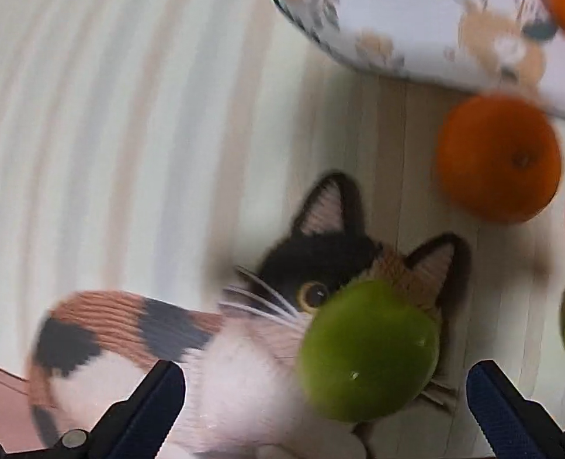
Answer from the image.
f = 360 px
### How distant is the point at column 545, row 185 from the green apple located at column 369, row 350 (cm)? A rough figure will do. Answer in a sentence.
Going straight from the green apple located at column 369, row 350 to the point at column 545, row 185 covers 10 cm.

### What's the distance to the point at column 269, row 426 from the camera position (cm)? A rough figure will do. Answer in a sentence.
The point at column 269, row 426 sits 17 cm from the camera.

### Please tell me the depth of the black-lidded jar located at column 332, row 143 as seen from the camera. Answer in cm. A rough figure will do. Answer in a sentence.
I can't answer that: there isn't a black-lidded jar in the photo.

